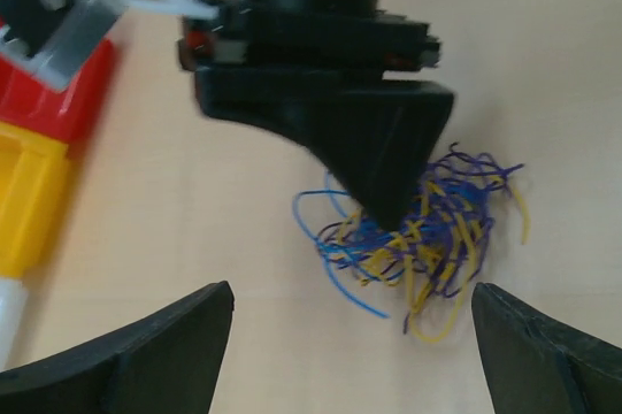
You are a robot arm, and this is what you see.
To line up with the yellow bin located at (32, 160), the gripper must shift left.
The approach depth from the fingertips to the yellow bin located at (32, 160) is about 20.2 cm.
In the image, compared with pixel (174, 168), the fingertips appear lower.
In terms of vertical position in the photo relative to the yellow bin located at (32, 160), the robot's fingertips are further down.
